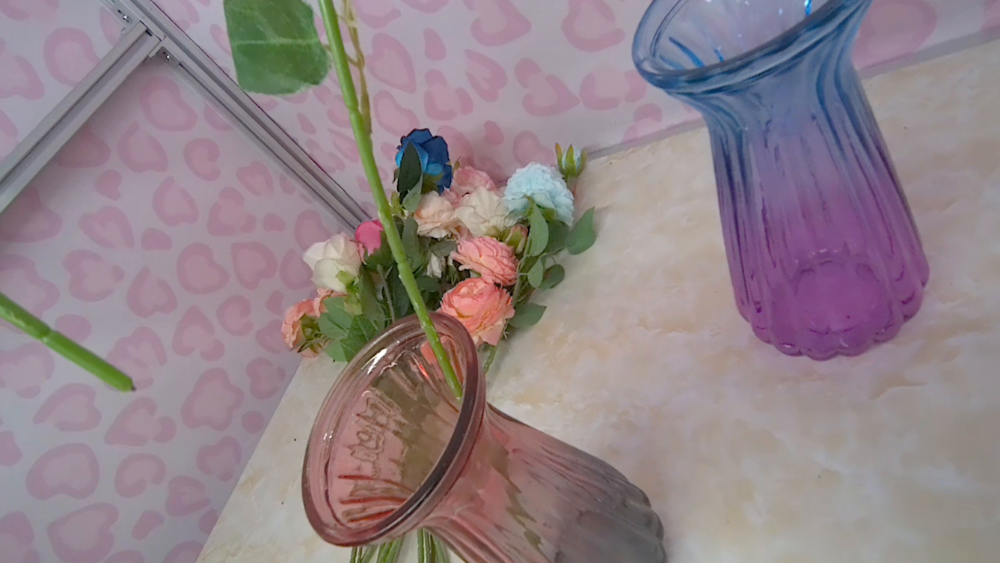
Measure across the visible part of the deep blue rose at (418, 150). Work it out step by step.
Physical span ≈ 6.7 cm
Endpoints: (400, 139), (452, 171)
Span in pixels = sqrt((452 - 400)^2 + (171 - 139)^2) = 61 px
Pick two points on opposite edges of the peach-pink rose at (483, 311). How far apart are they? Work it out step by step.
Physical span ≈ 6.2 cm
Endpoints: (447, 292), (505, 323)
Span in pixels = sqrt((505 - 447)^2 + (323 - 292)^2) = 66 px
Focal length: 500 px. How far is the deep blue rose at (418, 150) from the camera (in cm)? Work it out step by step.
Distance = focal length * physical span / span in pixels = 500 * 6.7 / 61 = 54.9 cm
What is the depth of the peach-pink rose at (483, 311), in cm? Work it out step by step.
Distance = focal length * physical span / span in pixels = 500 * 6.2 / 66 = 47.0 cm
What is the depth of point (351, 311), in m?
0.621
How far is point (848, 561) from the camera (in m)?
0.268
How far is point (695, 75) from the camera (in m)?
0.199
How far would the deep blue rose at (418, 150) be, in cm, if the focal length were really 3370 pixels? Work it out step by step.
Distance = focal length * physical span / span in pixels = 3370 * 6.7 / 61 = 370.1 cm
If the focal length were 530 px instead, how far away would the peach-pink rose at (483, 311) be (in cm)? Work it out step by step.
Distance = focal length * physical span / span in pixels = 530 * 6.2 / 66 = 49.8 cm
